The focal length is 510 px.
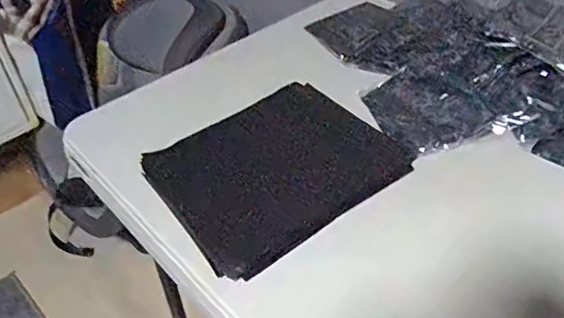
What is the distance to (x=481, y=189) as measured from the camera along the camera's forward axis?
61.7cm

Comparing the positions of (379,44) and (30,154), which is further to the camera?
(30,154)

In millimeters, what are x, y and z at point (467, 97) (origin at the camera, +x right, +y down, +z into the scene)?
(231, -77, 636)

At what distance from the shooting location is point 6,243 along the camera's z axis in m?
1.411

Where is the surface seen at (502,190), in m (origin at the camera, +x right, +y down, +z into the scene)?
(0.265, 0.037, 0.611)

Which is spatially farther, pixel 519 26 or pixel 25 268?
pixel 25 268

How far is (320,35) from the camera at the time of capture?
31.75 inches

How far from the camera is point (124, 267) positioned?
1.492 m

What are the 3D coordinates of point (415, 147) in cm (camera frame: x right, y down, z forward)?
(16.4, -1.5, 62.7)

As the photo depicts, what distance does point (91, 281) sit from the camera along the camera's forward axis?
148.4cm

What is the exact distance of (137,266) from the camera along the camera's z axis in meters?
1.502

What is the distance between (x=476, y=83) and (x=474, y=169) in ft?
0.359

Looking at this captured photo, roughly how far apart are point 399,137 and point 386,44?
18.0 centimetres

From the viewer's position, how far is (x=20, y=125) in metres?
1.357

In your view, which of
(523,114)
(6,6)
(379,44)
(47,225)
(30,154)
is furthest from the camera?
(30,154)

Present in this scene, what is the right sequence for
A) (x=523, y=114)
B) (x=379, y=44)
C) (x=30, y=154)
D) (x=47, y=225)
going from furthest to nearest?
(x=30, y=154) > (x=47, y=225) > (x=379, y=44) > (x=523, y=114)

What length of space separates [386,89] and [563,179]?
0.244 meters

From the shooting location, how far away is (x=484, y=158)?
616mm

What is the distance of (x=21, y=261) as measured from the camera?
1.410 metres

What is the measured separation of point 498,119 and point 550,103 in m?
0.068

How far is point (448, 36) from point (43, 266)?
1.247 metres

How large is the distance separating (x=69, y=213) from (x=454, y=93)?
3.620 ft

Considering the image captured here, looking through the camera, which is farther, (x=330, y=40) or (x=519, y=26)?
(x=330, y=40)
